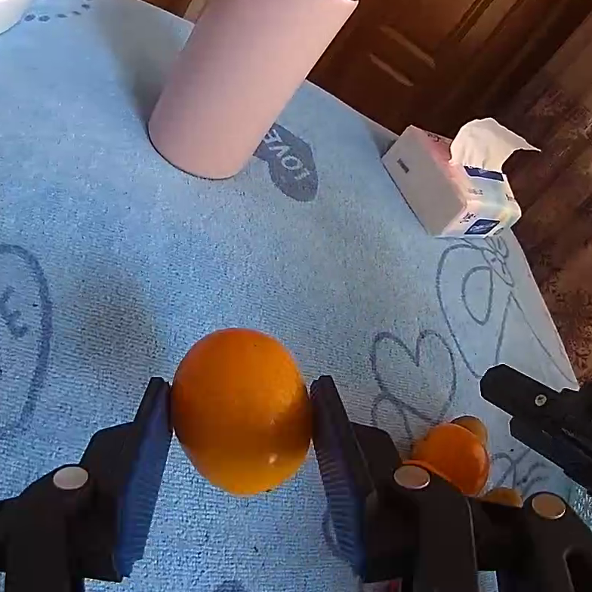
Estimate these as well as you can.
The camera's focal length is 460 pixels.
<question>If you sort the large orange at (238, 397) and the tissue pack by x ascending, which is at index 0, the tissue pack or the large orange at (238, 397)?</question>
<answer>the large orange</answer>
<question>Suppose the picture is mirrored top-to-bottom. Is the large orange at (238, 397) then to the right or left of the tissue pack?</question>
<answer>left</answer>
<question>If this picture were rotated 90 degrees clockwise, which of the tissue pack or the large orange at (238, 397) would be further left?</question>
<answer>the large orange</answer>
